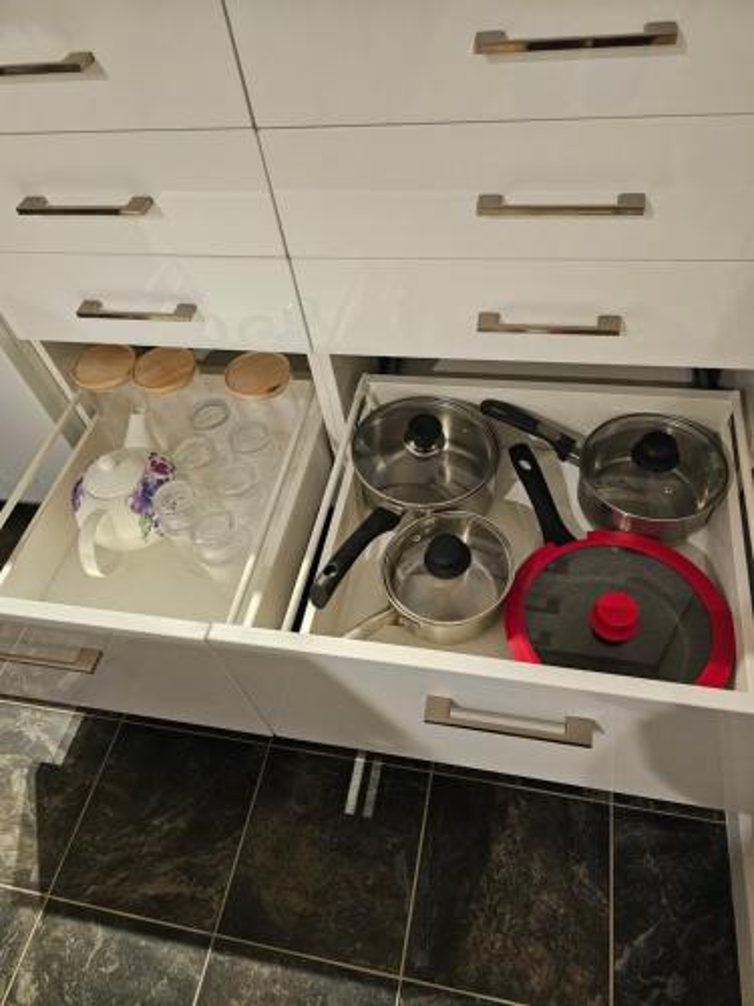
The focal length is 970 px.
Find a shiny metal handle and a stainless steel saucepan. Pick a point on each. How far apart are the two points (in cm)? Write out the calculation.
Shiny metal handle: at (576, 43), depth ≈ 90.9 cm
Stainless steel saucepan: at (638, 469), depth ≈ 130.9 cm
Difference in the image plane ≈ 41.9 cm
Depth difference = 130.9 - 90.9 = 40.0 cm
Straight-line distance = √(difference in the image plane² + depth difference²) = √(41.9² + 40.0²) = 57.9 cm
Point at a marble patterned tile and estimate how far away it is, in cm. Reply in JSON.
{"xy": [328, 864], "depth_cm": 142.9}
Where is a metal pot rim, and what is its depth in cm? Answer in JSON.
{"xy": [670, 423], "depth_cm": 129.3}
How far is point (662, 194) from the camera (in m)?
1.013
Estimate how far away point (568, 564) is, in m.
1.233
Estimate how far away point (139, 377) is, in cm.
144.8
